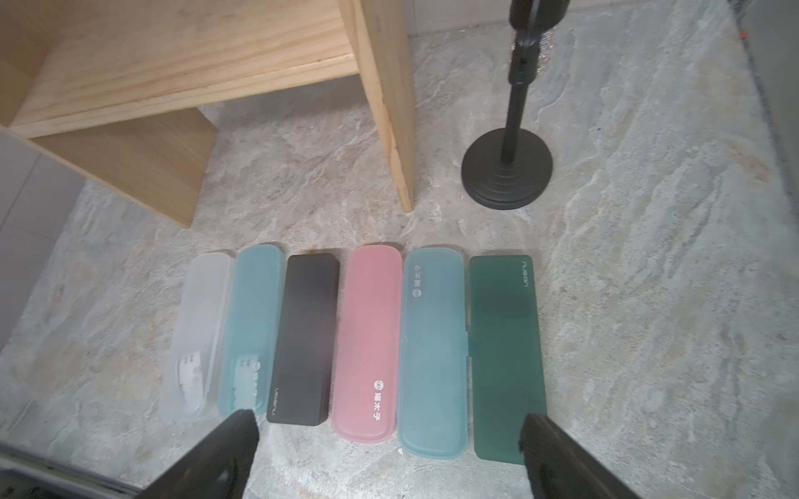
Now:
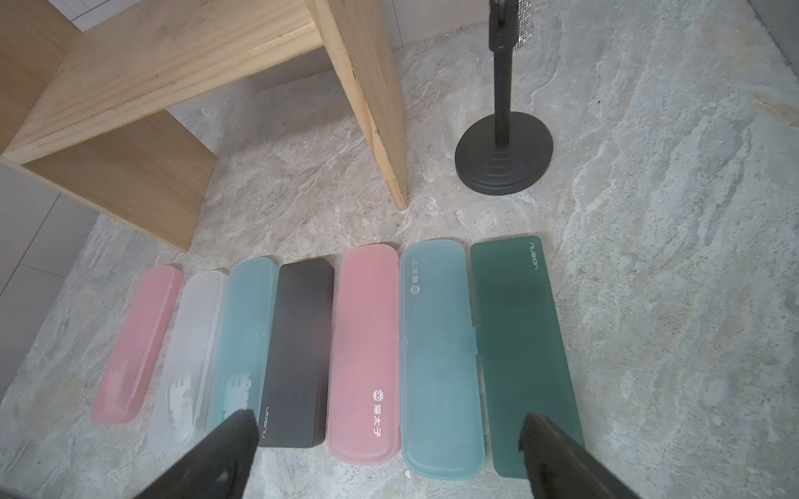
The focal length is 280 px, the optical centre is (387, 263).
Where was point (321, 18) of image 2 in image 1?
[360, 51]
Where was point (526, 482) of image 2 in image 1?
[498, 462]
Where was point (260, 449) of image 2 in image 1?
[267, 424]
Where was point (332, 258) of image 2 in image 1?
[338, 252]
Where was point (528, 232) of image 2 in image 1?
[522, 248]
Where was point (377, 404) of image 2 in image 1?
[378, 392]
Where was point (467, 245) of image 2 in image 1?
[466, 255]
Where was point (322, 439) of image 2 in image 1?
[326, 418]
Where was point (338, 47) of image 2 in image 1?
[372, 76]
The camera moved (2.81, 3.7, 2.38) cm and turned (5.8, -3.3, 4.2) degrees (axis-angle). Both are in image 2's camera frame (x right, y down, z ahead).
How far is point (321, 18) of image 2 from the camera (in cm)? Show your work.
Same point in image 1: (360, 51)
Lens distortion: small, but non-square pixels can throw off triangulation
Estimated depth ≈ 18.6 cm
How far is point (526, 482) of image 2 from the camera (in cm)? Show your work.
Same point in image 1: (498, 462)
Lens distortion: small, but non-square pixels can throw off triangulation
Estimated depth ≈ 23.7 cm
